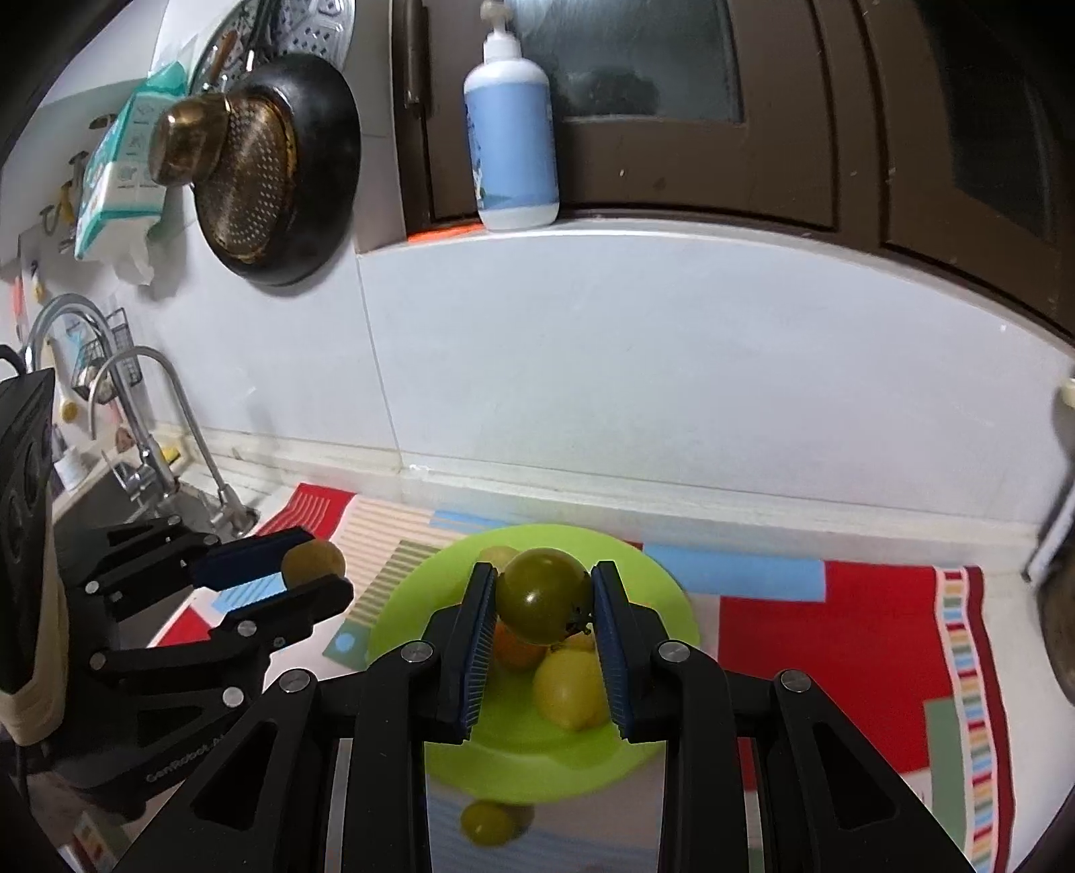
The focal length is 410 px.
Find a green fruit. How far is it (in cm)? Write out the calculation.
Pixel: (543, 592)
Edges: (501, 619), (586, 570)
Size in pixels = √((586 - 501)² + (619 - 570)²) = 98 px
Actual size ≈ 2.8 cm
Depth = focal length · actual size / size in pixels = 410 · 2.8 / 98 = 11.7 cm
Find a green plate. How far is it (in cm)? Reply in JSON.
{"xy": [517, 759], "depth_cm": 18.9}
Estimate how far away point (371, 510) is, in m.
0.383
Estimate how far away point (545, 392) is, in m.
0.301
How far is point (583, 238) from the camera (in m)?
0.231
